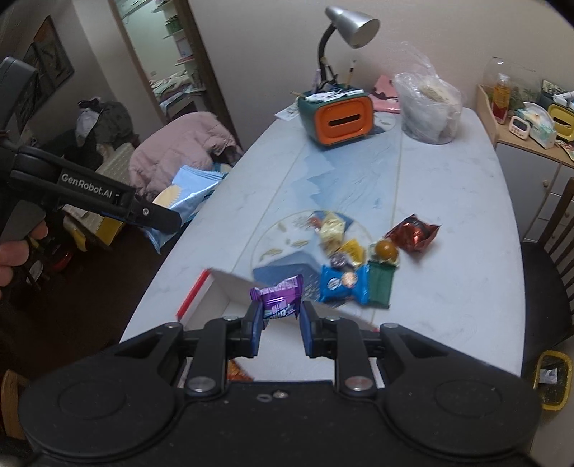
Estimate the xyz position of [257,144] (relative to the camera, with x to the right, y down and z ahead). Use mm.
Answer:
(-83, -333, 847)

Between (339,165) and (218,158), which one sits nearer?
(339,165)

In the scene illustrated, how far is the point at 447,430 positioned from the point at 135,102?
2420 millimetres

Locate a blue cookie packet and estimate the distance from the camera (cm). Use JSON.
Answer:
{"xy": [343, 284], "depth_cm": 43.3}

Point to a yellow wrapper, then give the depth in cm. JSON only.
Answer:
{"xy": [353, 252], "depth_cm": 47.0}

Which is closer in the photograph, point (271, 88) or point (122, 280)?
point (271, 88)

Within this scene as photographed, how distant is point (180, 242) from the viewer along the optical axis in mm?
635

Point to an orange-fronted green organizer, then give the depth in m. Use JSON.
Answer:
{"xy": [337, 117], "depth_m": 0.667}

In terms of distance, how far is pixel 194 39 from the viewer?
2.042 meters

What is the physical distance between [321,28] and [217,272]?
1.053 m

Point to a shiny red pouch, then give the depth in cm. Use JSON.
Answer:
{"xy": [413, 232], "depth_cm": 44.3}

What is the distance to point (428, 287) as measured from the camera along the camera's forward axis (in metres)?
0.426

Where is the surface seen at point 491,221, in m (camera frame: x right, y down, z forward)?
(0.472, -0.053, 0.467)

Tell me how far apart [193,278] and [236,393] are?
0.536 metres

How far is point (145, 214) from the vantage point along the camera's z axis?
0.553 ft

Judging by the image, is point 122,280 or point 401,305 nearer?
point 401,305

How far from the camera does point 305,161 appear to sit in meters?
0.729

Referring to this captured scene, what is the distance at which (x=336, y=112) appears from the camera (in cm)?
65.5

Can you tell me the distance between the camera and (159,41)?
2408 millimetres

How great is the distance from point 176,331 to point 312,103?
2.350ft

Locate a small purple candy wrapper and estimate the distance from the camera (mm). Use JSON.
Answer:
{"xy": [278, 296], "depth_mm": 145}

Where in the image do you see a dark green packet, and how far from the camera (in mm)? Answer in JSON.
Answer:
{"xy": [380, 287], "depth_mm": 441}

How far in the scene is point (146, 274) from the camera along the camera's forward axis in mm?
1584
